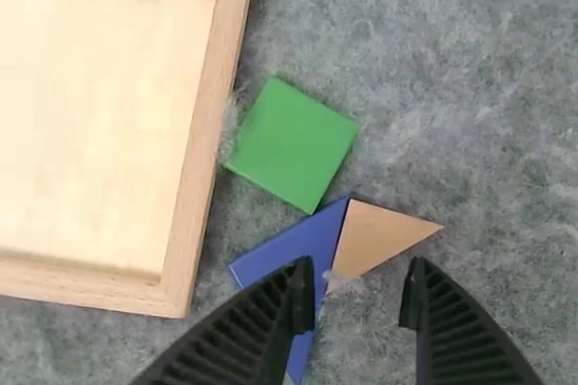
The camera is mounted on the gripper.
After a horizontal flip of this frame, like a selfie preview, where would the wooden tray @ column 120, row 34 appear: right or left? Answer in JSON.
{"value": "right"}
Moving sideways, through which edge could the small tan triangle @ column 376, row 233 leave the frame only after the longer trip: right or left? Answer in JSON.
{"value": "left"}
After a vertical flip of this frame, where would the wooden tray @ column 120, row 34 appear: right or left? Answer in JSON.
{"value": "left"}
